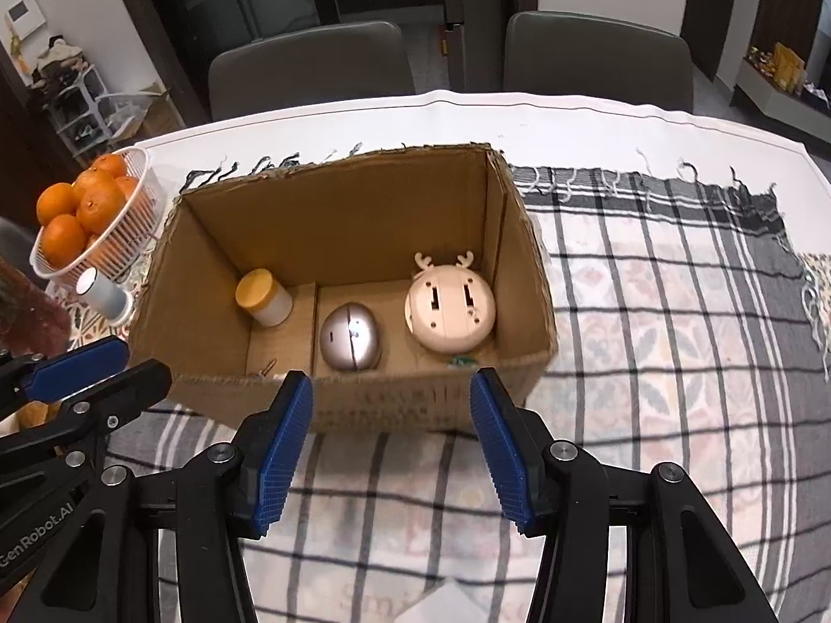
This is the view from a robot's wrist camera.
(1) For the deer toy, the stationary target, which direction must the checked cloth near (663, 325) be moved horizontally in the image?
A: left
B: right
Solution: A: left
(2) Compared with the capped jar, is the deer toy on the right or the left in the picture?
A: right
B: left
Solution: A: right
(3) In the wrist camera image, does the silver egg need to be moved right or left to be at the checked cloth near (663, 325)?
A: right
B: left
Solution: A: right
